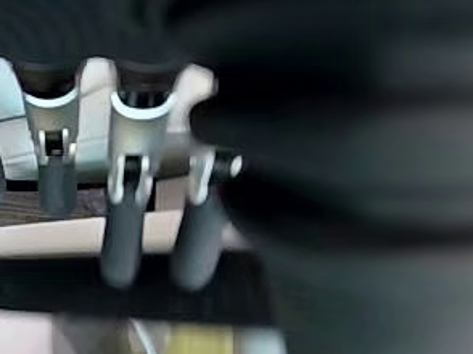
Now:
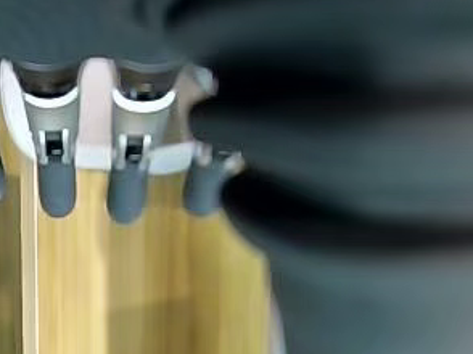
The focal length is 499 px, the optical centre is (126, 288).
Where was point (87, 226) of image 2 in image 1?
out of view
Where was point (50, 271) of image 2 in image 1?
out of view
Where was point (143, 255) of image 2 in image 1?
out of view
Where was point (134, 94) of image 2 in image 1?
on the gripper
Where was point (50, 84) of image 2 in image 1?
on the gripper
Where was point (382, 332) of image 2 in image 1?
on the gripper
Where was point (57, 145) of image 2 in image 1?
on the gripper
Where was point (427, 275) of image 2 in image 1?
on the gripper
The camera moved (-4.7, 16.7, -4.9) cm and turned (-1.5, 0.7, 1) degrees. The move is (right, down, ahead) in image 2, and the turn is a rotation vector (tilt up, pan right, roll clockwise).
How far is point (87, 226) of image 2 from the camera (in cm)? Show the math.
Same point in image 1: out of view, so can't triangulate
Depth by eye ≈ 38.0 cm
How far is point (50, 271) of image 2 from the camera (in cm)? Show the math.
Same point in image 1: out of view, so can't triangulate
Depth by eye ≈ 35.1 cm
